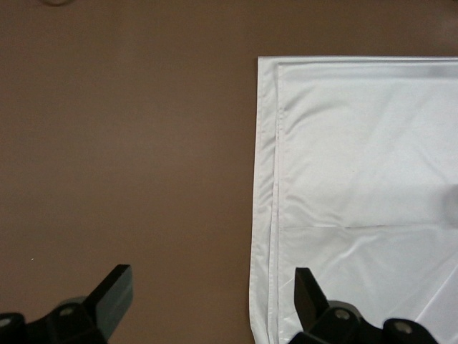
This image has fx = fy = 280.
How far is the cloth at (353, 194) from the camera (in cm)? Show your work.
Physical size ~ 53.4 cm
Edges: (353, 57), (353, 304)
Size in pixels = 304 - 57 = 247 px
Depth = focal length * physical size / size in pixels = 280 * 53.4 / 247 = 60.5 cm
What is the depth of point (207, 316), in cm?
62.8
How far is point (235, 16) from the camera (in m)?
0.597
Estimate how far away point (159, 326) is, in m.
0.635
